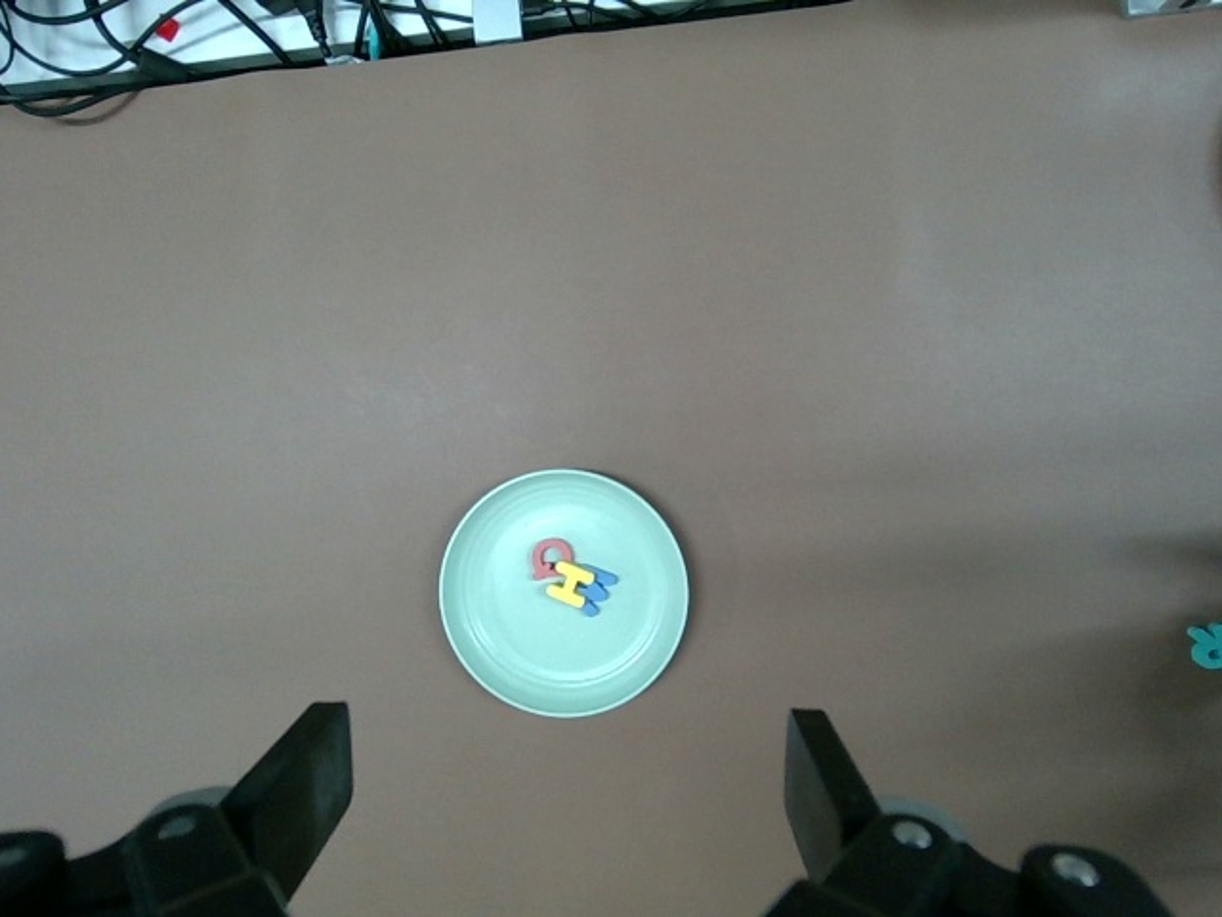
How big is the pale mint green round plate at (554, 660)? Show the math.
Real size ~ 19.9 cm
Opposite edges: (440, 593), (688, 593)
Apparent size = 688 - 440 = 248 px
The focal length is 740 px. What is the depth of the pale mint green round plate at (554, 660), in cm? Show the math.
Distance from the camera = focal length * real size / apparent size = 740 * 19.9 / 248 = 59.4 cm
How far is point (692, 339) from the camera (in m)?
0.60
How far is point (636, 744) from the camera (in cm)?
61.6
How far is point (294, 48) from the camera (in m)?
0.61
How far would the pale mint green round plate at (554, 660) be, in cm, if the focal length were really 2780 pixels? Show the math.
Distance from the camera = focal length * real size / apparent size = 2780 * 19.9 / 248 = 223.1 cm
